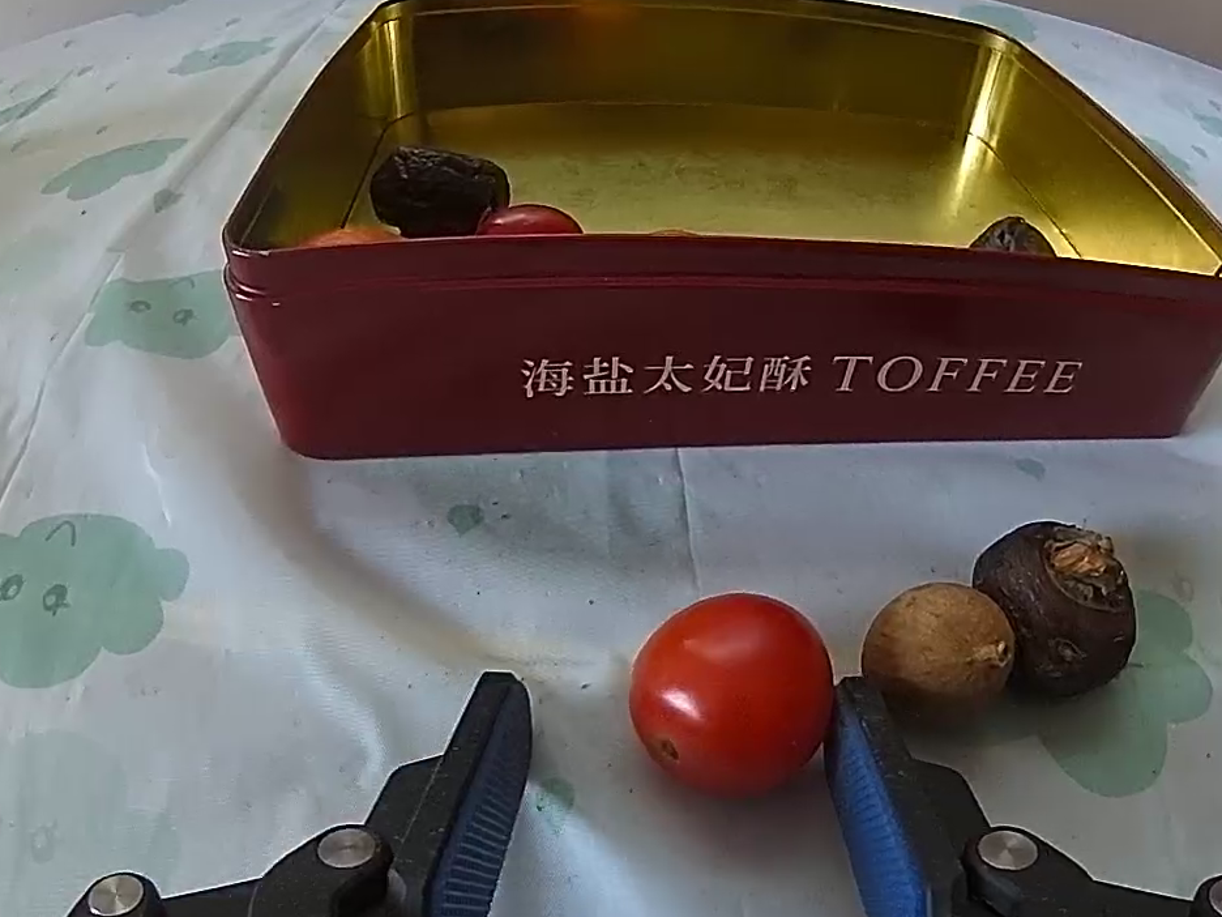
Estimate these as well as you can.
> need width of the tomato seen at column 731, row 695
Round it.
About 3 centimeters.
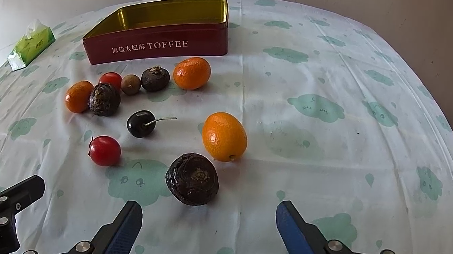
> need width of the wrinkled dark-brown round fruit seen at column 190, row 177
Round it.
About 4 centimeters.
